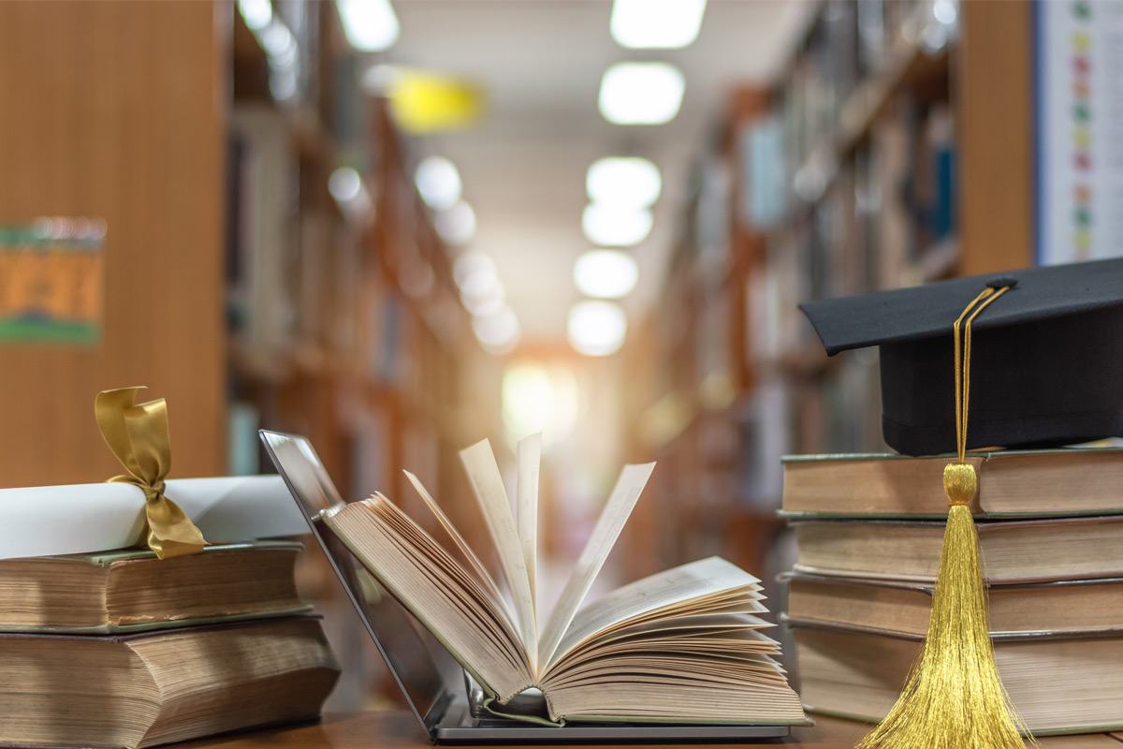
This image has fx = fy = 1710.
Could you estimate how far the open book @ (x=574, y=641) is from the camera in cm? Roughly is fine. about 93 centimetres
The gold ribbon bow — depth in cm? Roughly is fine. about 94 centimetres
Tell me how far into the scene the laptop screen sits, measured from the camera. [cm] Roughly is fine. about 100 centimetres
Which would the camera see as farther away: point (x=46, y=562) or point (x=989, y=107)? point (x=989, y=107)
Camera-to-point (x=1091, y=0) range in cm? Roughly is fine. about 146 centimetres
Find the distance between point (x=253, y=521) and the camera. [cm] Roughly is fine. about 102 centimetres
Estimate the distance that separates the laptop screen @ (x=361, y=586) and the gold ribbon bow @ (x=147, y=466). [cm] Roughly is fine. about 15 centimetres
